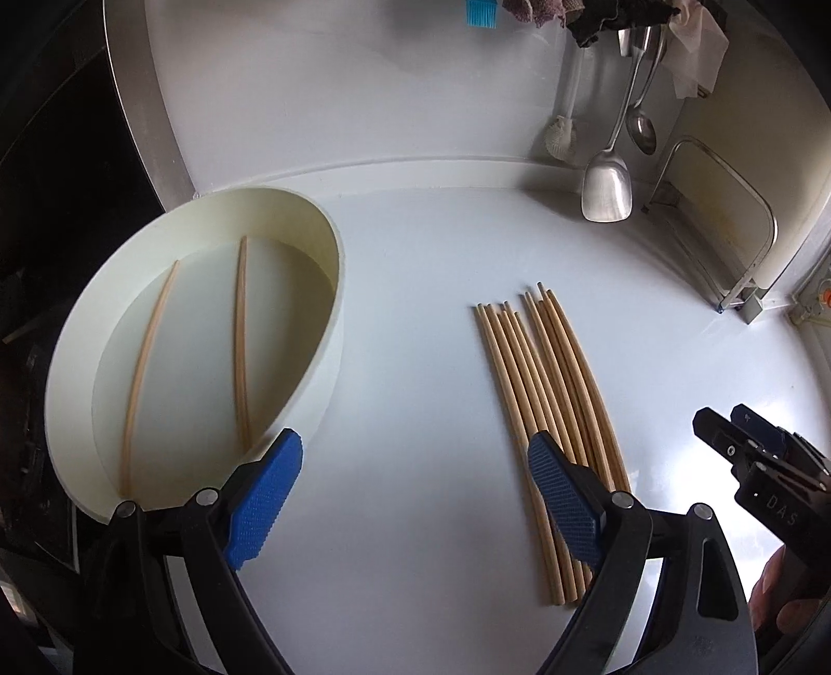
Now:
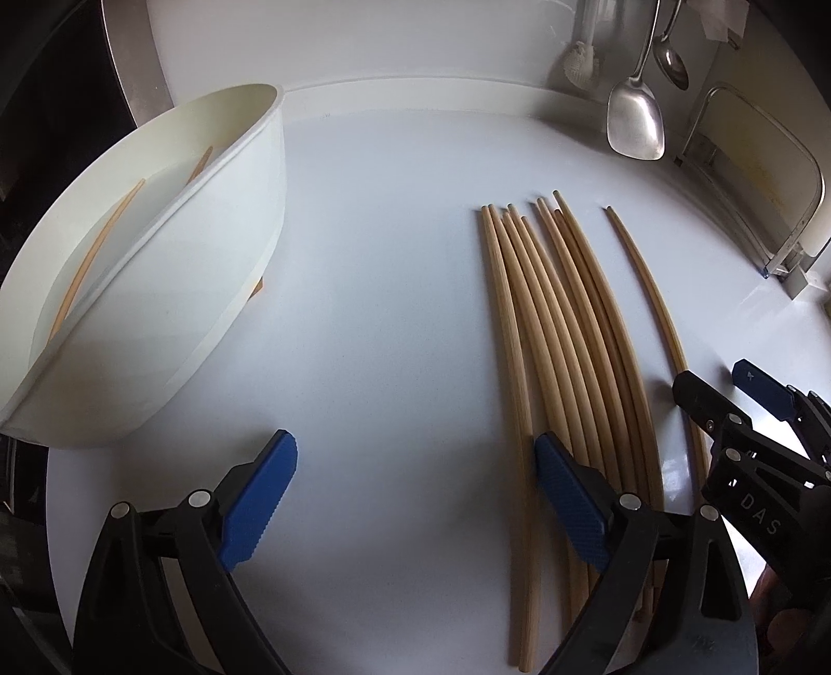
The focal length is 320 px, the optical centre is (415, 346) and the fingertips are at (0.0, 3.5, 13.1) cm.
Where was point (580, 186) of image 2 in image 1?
[560, 269]
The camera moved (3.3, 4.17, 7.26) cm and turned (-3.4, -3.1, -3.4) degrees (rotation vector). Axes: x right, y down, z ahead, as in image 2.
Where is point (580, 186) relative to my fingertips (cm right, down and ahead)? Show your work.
Same point in image 1: (560, 269)
Lens distortion: too large to triangulate
Depth: about 20.8 cm
Right of the camera: about 13.3 cm
Down from the camera: about -12.8 cm
From the fingertips = (right, down, depth) - fingertips = (13.3, -12.8, 20.8) - (0.0, 3.5, 13.1) = (13.3, -16.3, 7.7) cm
Between the fingers? no
